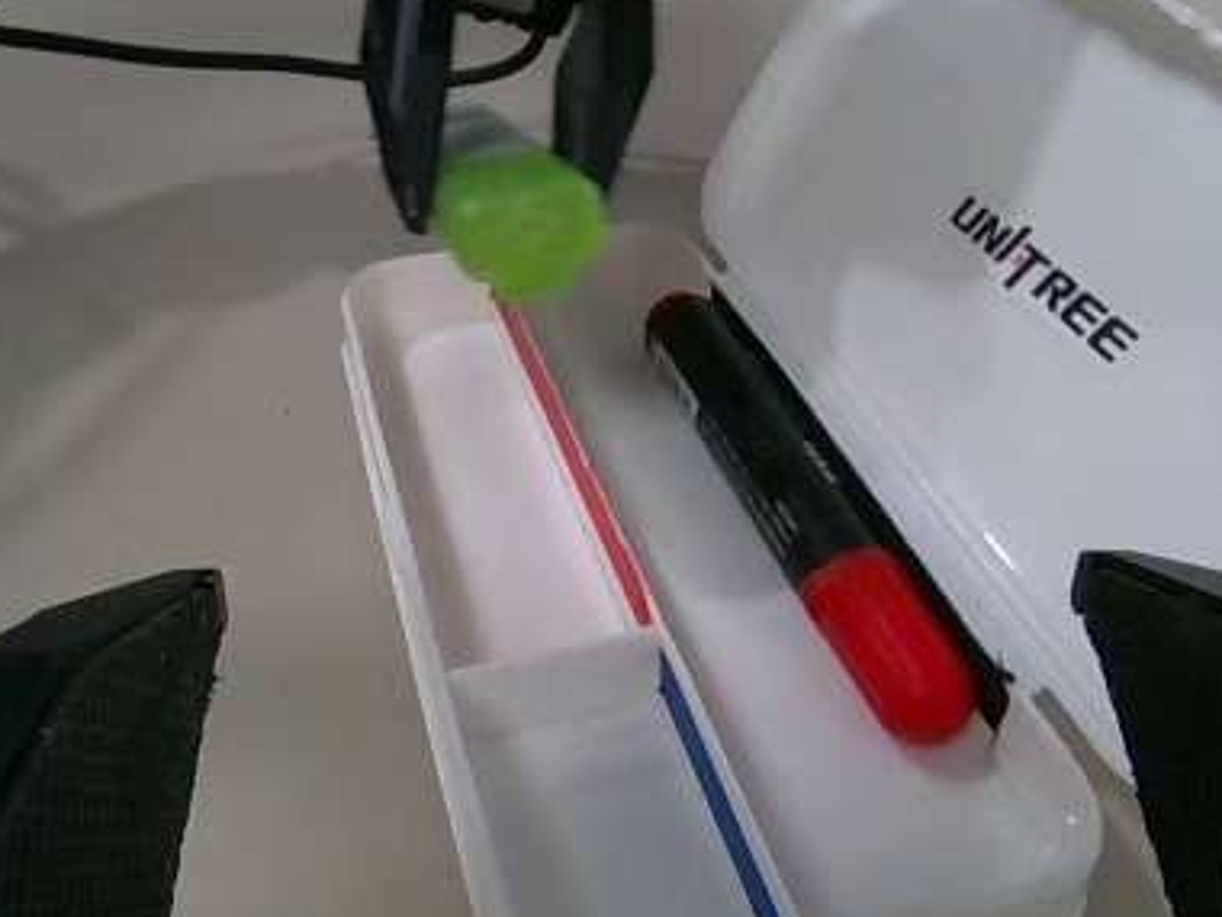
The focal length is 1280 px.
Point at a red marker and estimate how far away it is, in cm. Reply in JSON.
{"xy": [889, 638], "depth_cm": 20.6}
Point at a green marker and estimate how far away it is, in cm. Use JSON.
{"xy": [519, 217], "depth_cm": 22.9}
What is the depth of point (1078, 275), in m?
0.211
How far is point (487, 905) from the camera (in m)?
0.170
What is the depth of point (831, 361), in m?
0.260
